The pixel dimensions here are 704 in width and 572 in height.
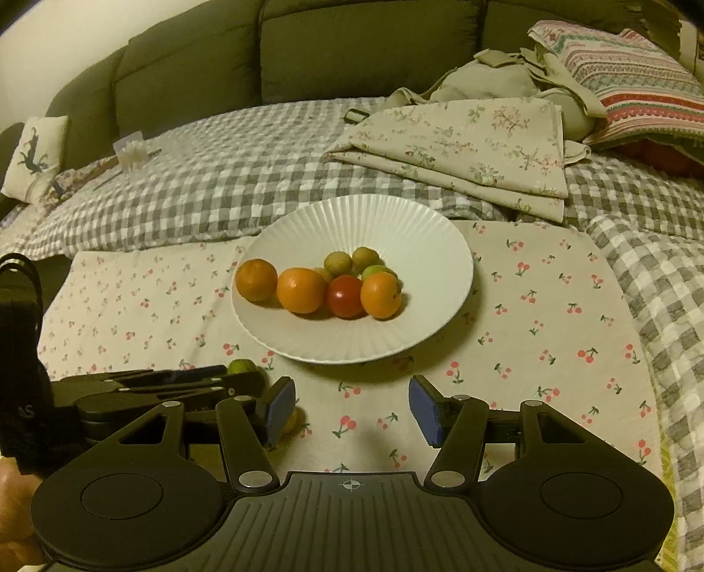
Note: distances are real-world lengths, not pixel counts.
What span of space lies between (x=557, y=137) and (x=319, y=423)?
465mm

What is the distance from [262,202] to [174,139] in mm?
520

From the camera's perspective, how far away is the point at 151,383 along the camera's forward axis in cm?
20.5

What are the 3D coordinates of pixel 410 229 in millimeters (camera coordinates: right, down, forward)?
(57, -76, 322)

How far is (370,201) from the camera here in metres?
0.348

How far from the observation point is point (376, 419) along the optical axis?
0.227 meters

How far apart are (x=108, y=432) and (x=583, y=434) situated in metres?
0.186

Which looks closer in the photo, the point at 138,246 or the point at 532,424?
the point at 532,424

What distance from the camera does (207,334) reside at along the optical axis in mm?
300

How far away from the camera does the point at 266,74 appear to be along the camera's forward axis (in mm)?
708

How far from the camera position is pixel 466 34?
542 millimetres

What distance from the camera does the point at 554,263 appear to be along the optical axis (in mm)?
277

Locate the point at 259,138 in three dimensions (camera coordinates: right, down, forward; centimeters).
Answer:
(-16.1, -28.4, 49.4)

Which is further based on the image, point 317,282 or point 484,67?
point 484,67

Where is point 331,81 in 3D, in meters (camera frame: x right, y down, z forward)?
(-0.054, -0.549, 0.672)

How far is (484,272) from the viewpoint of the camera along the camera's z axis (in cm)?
30.0

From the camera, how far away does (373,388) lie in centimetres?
24.4

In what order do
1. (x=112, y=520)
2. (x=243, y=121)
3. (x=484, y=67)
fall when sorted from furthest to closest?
(x=243, y=121)
(x=484, y=67)
(x=112, y=520)

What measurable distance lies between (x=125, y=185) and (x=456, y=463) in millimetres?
644

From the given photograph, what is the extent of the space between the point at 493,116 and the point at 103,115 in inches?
48.42

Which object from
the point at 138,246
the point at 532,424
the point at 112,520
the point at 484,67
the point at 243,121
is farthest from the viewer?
the point at 243,121

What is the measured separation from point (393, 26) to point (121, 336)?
2.720 ft

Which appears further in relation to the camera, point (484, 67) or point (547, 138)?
point (484, 67)
